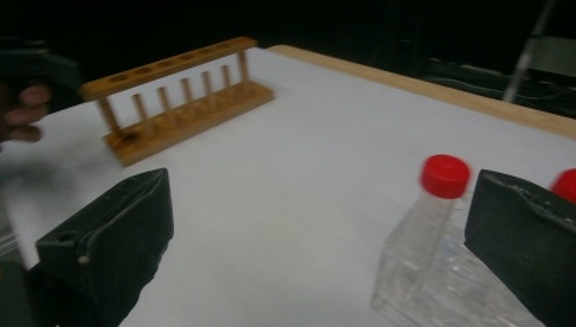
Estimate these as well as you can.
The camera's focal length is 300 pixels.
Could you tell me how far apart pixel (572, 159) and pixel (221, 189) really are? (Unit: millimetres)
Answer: Approx. 381 millimetres
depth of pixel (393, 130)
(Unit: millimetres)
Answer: Approx. 392 millimetres
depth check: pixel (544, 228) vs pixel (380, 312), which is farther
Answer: Pixel (380, 312)
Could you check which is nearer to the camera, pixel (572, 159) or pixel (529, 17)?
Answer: Pixel (572, 159)
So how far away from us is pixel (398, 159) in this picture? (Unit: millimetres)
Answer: Approx. 345 millimetres
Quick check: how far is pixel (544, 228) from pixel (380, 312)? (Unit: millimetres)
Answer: Approx. 172 millimetres
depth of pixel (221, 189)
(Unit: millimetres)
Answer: Approx. 321 millimetres
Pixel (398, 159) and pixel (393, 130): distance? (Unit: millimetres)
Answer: Approx. 61 millimetres
